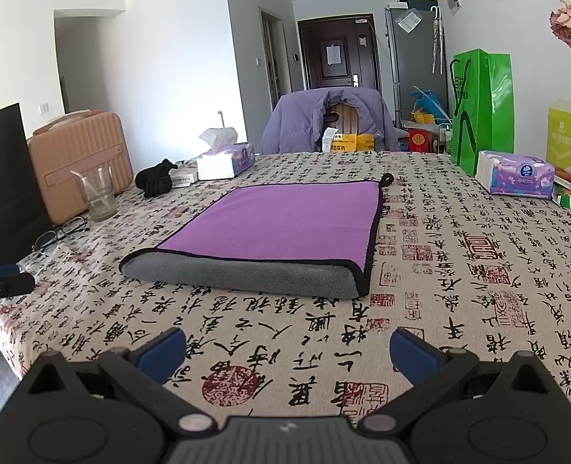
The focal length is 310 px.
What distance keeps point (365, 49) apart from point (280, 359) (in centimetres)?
504.6

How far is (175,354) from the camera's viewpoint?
0.355 feet

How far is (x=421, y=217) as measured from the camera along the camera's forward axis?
40.8 centimetres

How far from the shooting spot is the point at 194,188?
69.2 centimetres

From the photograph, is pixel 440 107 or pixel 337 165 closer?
pixel 337 165

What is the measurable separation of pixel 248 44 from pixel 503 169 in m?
3.21

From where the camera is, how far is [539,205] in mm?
401

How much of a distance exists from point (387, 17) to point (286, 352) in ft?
10.86

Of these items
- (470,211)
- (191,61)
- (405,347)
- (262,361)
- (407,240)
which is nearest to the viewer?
(405,347)

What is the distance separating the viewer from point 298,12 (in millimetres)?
4100

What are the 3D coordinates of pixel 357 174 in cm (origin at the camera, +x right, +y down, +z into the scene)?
(14.8, -12.0, 63.0)

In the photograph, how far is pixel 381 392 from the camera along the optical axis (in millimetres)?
177

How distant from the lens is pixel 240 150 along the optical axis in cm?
73.4

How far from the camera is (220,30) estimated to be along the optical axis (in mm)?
2566

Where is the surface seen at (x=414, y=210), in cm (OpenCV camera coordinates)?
(18.9, -3.4, 43.4)

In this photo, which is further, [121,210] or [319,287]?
[121,210]

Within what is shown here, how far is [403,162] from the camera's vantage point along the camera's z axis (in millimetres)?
688

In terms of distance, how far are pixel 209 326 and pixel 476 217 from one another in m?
0.38

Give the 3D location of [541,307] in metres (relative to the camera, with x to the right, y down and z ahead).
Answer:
(0.235, 0.063, 0.209)

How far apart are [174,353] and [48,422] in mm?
68

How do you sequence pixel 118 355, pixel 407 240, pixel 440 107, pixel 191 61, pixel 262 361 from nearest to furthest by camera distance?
pixel 118 355 → pixel 262 361 → pixel 407 240 → pixel 440 107 → pixel 191 61

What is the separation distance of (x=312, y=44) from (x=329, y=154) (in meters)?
4.48

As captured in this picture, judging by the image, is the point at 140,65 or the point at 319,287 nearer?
the point at 319,287
